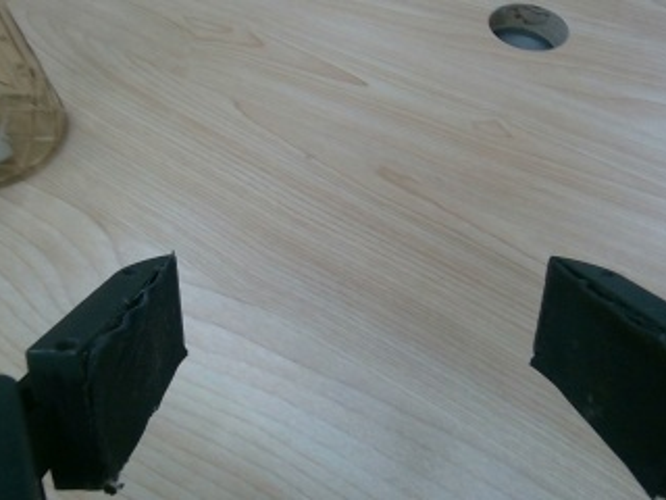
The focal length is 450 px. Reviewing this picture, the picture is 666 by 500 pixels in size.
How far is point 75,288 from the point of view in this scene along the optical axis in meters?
0.19

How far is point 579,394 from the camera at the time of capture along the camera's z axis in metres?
0.09

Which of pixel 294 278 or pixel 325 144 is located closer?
pixel 294 278

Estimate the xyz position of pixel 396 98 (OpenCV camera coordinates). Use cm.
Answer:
(3.5, -8.4, 25.3)

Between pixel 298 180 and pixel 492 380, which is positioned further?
pixel 298 180

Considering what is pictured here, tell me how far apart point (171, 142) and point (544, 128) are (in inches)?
7.75

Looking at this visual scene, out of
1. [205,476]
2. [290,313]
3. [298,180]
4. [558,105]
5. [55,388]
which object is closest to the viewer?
[55,388]

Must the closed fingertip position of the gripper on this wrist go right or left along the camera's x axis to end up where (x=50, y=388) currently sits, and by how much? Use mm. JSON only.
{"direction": "left", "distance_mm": 45}

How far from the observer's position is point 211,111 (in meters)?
0.25

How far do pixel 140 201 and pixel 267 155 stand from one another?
0.216 ft

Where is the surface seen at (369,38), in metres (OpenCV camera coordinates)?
(0.023, -0.131, 0.281)

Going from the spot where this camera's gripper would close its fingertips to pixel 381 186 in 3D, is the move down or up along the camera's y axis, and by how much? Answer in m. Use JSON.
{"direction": "up", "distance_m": 0.037}

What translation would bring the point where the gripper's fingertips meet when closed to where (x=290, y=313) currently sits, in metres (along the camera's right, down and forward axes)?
(-0.023, 0.020, 0.073)

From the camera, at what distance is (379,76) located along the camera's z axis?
26.3 centimetres

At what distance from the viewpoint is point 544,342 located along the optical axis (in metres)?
0.10

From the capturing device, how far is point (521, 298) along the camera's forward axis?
7.52 inches

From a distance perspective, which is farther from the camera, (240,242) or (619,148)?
(619,148)

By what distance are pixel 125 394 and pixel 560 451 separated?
15.2 centimetres

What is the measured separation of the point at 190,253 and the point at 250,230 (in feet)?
0.09

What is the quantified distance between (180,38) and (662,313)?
29.0cm

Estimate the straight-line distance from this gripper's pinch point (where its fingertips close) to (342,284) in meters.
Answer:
0.08

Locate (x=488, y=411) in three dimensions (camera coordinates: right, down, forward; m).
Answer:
(0.057, 0.059, 0.168)

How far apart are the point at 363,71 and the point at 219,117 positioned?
88 millimetres

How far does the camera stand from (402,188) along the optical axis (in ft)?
0.72

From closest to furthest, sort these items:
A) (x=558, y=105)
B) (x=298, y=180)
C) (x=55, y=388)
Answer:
(x=55, y=388) → (x=298, y=180) → (x=558, y=105)

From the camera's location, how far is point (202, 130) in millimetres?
238

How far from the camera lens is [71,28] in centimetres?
28.1
